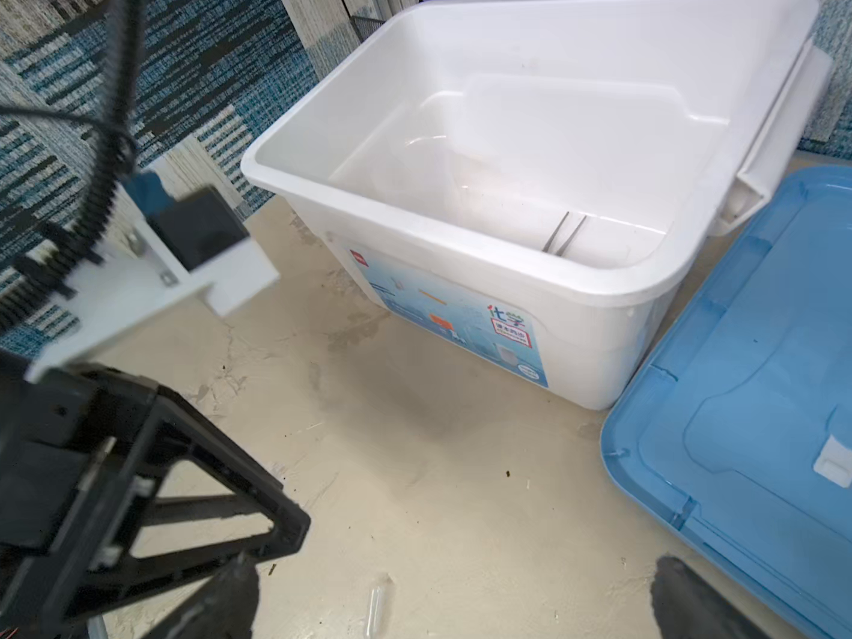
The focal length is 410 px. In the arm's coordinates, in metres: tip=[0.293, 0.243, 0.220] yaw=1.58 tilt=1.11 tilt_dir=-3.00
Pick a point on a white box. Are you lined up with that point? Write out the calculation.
White box: pixel (509, 324)
Spot straight below the gripper: (538, 636)
Offset right in the picture ~ 0.010 m (measured in the arm's xy plane; from this camera angle, the point appears left of the landing spot)
Offset up in the picture ~ 0.157 m
Picture right, in the arm's axes = (cos(yaw), sin(yaw)) = (cos(1.58), sin(1.58)) = (-0.009, 1.000)
Picture up, in the arm's axes = (-sin(yaw), cos(yaw)) = (-1.000, -0.009)
Move = offset right * picture right + offset up * picture up = 0.010 * (-0.009, 1.000) + 0.157 * (-1.000, -0.009) = (-0.157, 0.009) m
Target = tip + move = (0.293, 0.243) + (-0.157, 0.009) = (0.136, 0.252) m
Length of the move = sqrt((-0.157)**2 + 0.009**2) = 0.157 m
Lined up (within 0.02 m)? 0.157 >= 0.02, so no
